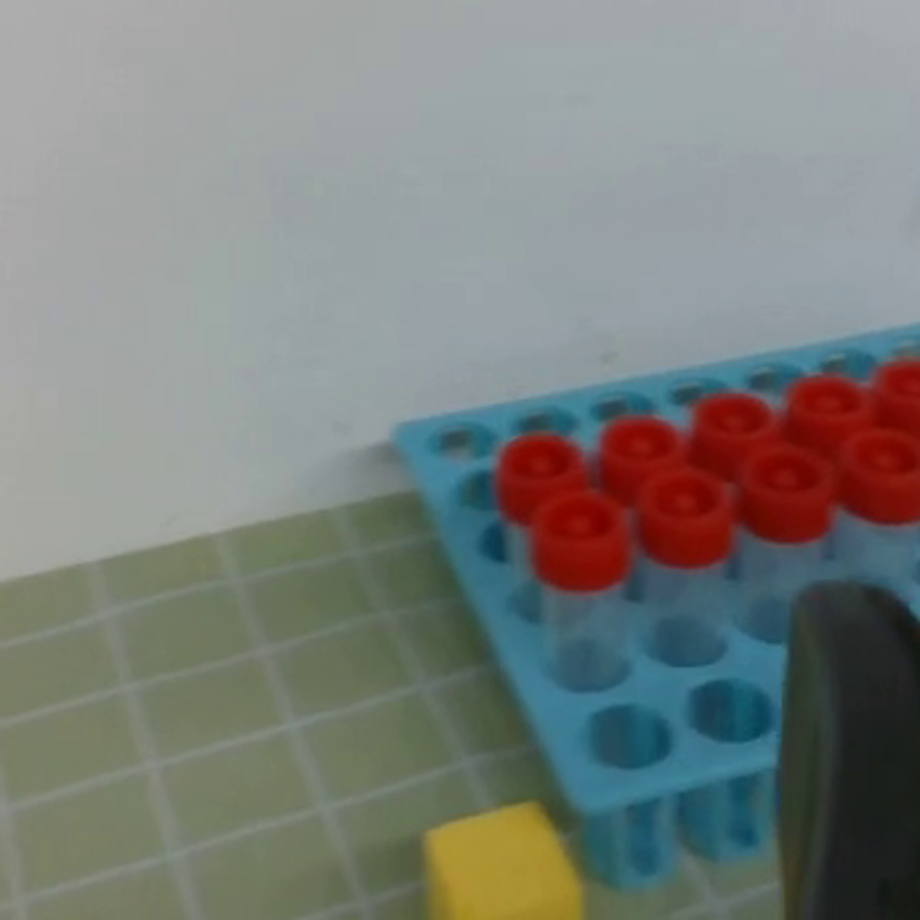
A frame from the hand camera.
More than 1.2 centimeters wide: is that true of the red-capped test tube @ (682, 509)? yes
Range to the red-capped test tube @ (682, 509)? about 0.515 meters
